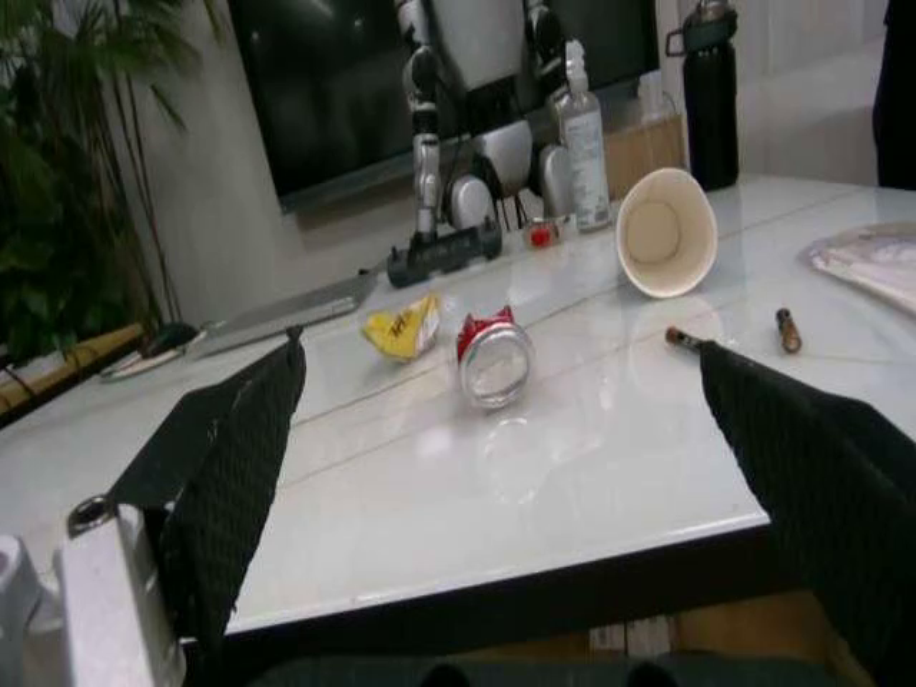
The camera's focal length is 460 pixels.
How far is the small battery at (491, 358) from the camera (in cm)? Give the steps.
Actual size ≈ 5.6 cm
Edges: (459, 364), (532, 352)
Size in the image = √((532 − 459)² + (364 − 352)²) = 74 px
Distance from the camera = focal length × actual size / size in the image = 460 × 5.6 / 74 = 34.8 cm
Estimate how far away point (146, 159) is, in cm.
259.6
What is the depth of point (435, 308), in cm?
51.9
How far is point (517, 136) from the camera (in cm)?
109.5
